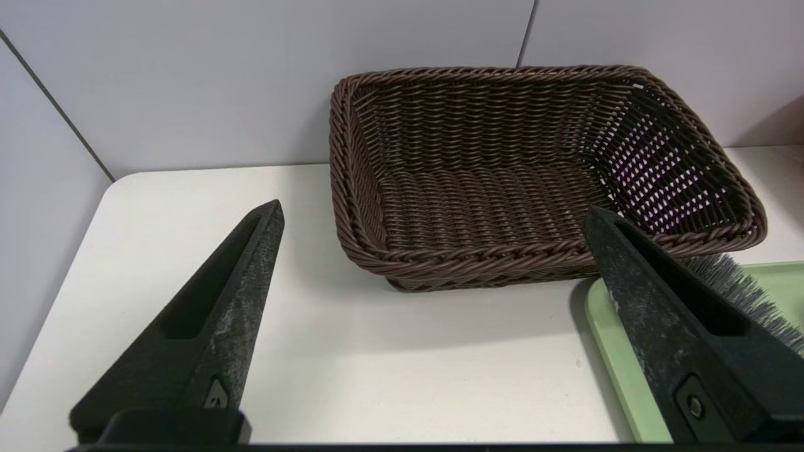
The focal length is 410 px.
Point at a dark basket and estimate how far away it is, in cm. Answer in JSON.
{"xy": [481, 151], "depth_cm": 40.6}
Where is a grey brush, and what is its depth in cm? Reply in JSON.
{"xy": [716, 269], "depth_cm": 30.3}
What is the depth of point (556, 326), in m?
0.327
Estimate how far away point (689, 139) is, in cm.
32.6
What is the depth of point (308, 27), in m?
0.320
